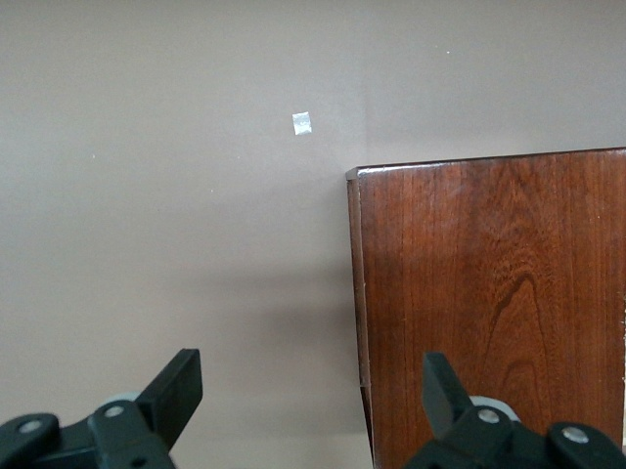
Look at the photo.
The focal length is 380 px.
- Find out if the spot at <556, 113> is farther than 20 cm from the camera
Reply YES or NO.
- YES
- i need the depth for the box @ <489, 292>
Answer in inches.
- around 14.4 in
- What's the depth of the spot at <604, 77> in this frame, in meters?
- around 0.532 m
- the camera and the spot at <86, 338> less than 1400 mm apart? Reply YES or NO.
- YES
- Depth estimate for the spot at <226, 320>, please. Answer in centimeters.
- around 59.7 cm
